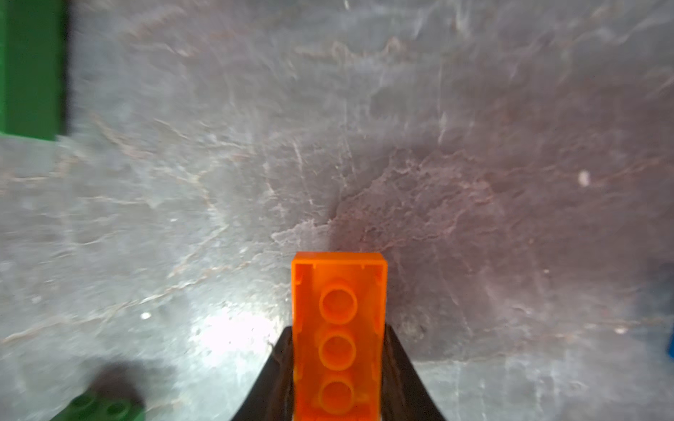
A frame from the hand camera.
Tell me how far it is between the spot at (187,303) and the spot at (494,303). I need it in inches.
5.5 in
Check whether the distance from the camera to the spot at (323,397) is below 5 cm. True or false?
false
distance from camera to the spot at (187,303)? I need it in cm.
11.2 cm
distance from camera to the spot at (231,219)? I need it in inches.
4.3 in
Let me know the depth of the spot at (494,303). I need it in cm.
11.0 cm
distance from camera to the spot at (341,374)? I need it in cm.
8.5 cm
